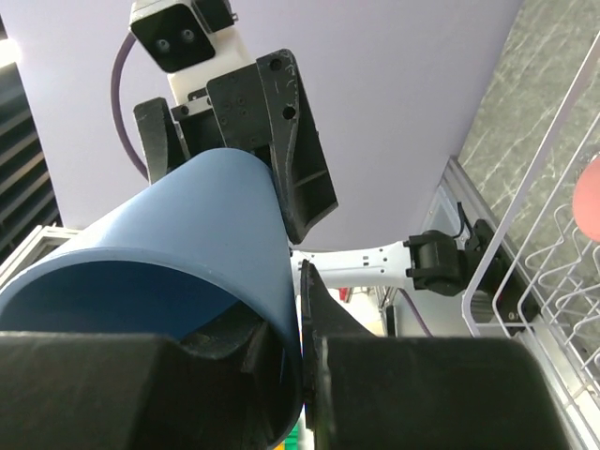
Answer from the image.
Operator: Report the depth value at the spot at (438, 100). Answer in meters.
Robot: 0.703
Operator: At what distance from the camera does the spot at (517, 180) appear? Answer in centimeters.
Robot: 55.7
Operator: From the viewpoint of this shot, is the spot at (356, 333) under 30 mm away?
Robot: no
